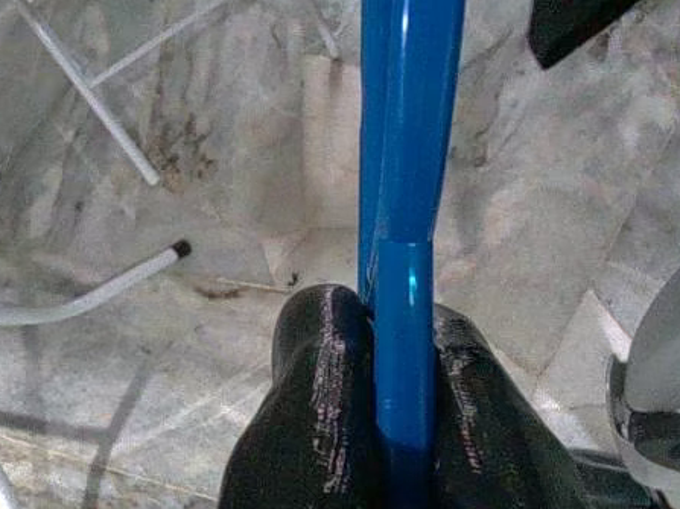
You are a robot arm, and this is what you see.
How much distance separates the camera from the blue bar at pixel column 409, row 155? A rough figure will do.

7 cm

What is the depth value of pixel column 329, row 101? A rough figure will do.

109 cm

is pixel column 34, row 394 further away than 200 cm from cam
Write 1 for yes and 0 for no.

0

